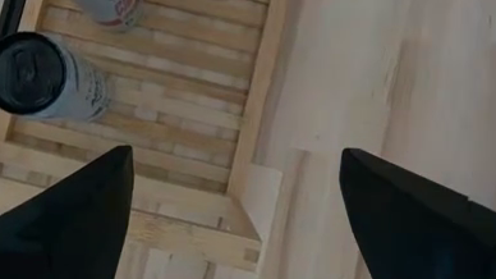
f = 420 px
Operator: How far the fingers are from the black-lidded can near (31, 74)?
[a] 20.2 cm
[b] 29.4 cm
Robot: a
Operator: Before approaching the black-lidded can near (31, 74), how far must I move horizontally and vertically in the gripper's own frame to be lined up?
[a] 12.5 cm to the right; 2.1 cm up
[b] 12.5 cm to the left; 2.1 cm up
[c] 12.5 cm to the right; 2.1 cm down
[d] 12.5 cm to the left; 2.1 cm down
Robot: d
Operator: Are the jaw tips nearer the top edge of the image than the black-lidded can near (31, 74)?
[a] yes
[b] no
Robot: b
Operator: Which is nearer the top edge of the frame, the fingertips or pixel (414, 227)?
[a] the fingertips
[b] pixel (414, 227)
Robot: a
